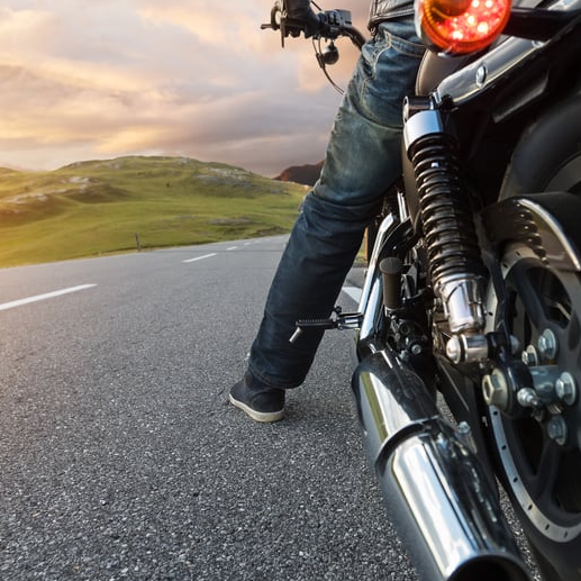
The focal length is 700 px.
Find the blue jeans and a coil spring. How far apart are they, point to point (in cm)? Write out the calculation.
Blue jeans: at (337, 206), depth ≈ 113.8 cm
Coil spring: at (444, 211), depth ≈ 80.3 cm
Offset across the image ≈ 14.0 cm
Depth offset = 113.8 - 80.3 = 33.5 cm
Distance = √(offset across the image² + depth offset²) = √(14.0² + 33.5²) = 36.3 cm
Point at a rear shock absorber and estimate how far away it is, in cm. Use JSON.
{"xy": [447, 228], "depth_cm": 79.6}
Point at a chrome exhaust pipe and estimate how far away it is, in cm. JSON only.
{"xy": [441, 504], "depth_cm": 63.4}
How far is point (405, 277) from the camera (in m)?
1.071
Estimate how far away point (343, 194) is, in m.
1.118
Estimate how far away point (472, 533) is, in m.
0.601
